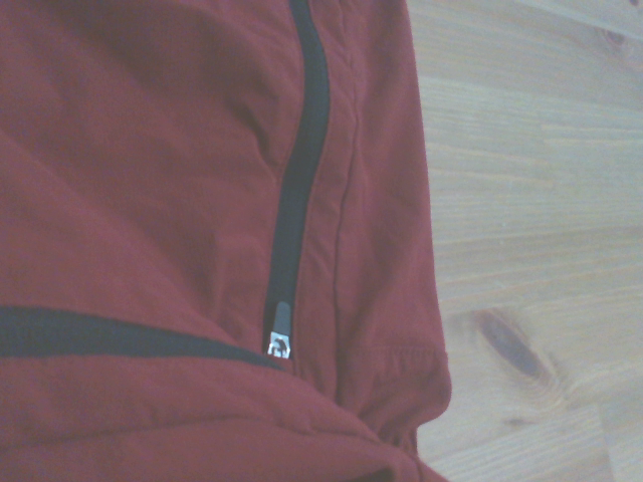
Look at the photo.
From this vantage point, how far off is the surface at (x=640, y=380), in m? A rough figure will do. 0.30 meters
